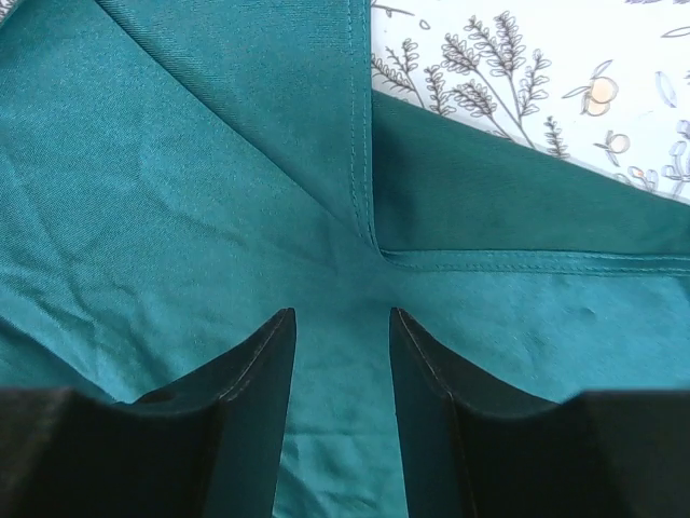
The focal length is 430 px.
Between the spot at <537, 496> and the spot at <239, 337>, the one that comes first in depth is the spot at <537, 496>.
The z-distance from the camera to the spot at <337, 172> is 159 mm.
The vector from the spot at <239, 337> to the spot at <84, 288> has a length of 74 mm.
In camera coordinates, the spot at <122, 192> has a depth of 176 mm.
Looking through the camera, the spot at <161, 30> is about 152 mm away.
Of the two, the spot at <84, 288> and the spot at <546, 427>, the farther is the spot at <84, 288>.
A string stretched from the spot at <546, 427> to the spot at <122, 192> would measure 182 mm.
